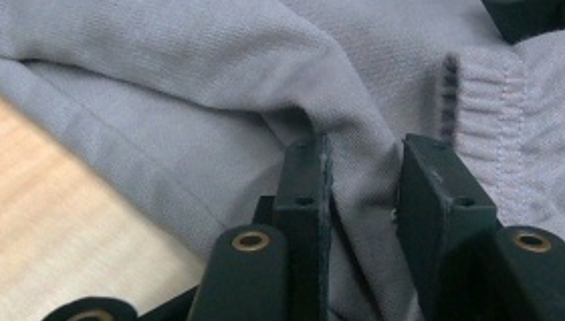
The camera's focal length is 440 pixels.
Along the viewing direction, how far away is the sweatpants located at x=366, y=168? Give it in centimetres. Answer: 9.5
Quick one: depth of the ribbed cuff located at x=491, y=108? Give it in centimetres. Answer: 9.7
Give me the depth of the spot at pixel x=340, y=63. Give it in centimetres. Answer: 10.2
